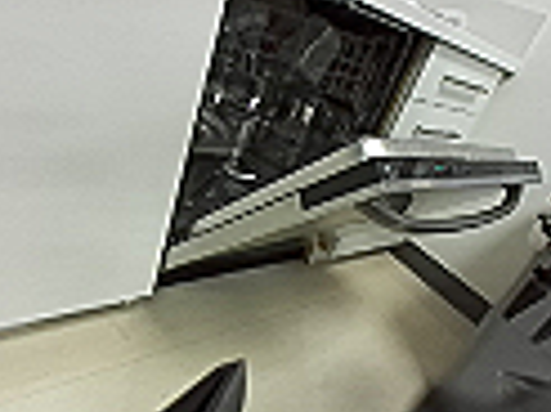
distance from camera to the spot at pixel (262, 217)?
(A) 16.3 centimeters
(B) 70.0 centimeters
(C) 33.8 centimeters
B
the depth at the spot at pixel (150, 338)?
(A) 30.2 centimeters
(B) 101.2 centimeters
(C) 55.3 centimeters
B
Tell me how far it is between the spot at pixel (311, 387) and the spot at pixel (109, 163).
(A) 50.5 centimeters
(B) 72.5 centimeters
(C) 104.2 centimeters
B
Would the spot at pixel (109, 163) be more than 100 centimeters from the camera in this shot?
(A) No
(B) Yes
A
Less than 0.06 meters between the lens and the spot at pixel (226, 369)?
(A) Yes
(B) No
B
